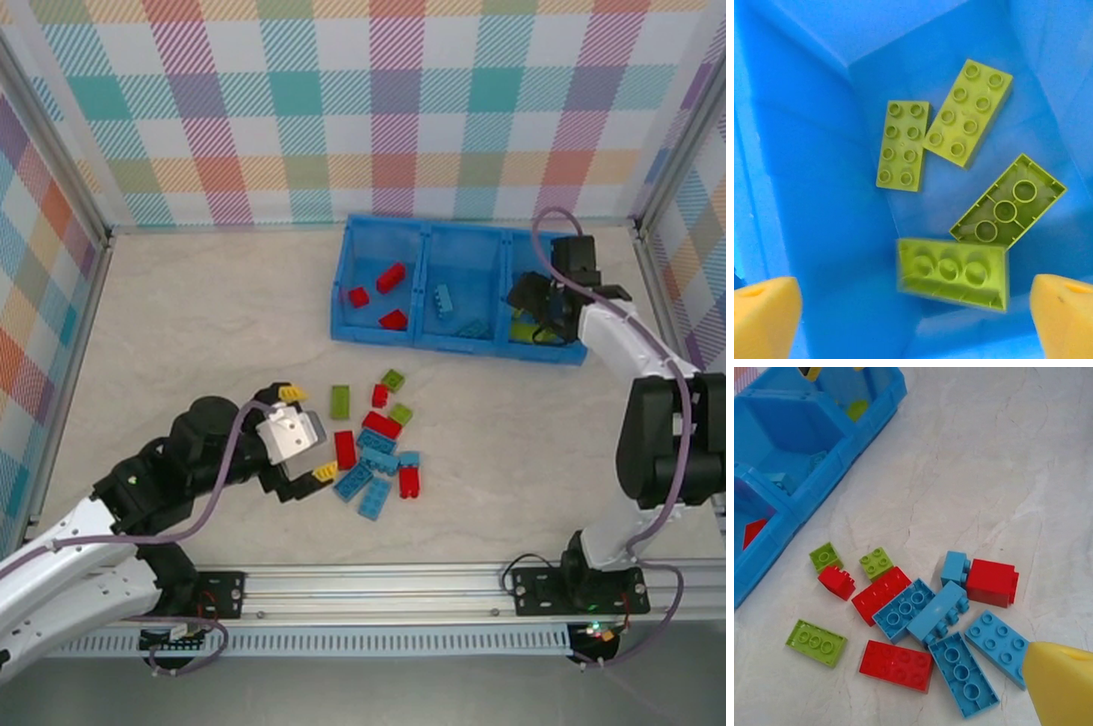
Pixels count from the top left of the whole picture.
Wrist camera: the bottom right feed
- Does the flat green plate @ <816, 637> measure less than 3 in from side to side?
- Yes.
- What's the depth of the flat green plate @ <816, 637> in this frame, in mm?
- 318 mm.
